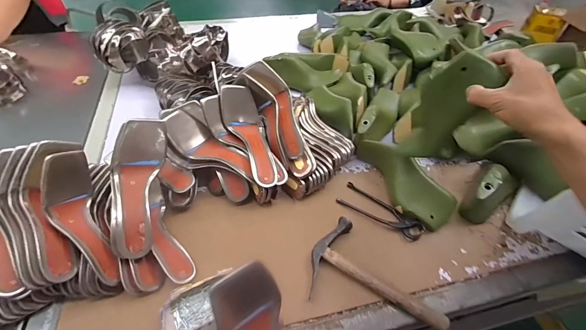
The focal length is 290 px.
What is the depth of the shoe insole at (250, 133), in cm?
58.2
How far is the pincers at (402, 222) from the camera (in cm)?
58.0
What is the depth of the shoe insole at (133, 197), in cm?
49.2
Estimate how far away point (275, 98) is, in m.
0.598
